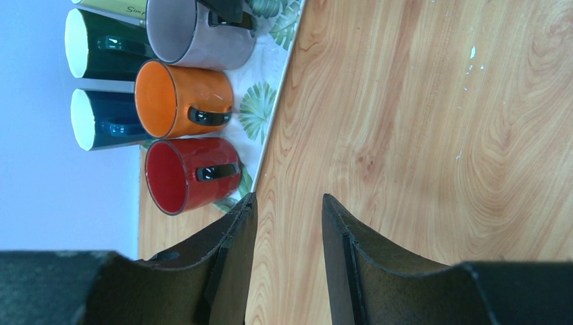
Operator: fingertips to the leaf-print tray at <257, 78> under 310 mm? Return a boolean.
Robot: true
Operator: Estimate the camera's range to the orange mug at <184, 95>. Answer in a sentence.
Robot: The depth of the orange mug at <184, 95> is 303 mm.
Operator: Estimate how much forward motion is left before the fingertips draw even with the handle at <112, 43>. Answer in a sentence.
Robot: The forward offset of the handle at <112, 43> from the gripper's fingertips along the tool axis is 255 mm.
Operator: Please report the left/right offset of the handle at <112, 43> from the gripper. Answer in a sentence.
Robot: Taken left-right from the claw, the handle at <112, 43> is located 218 mm left.
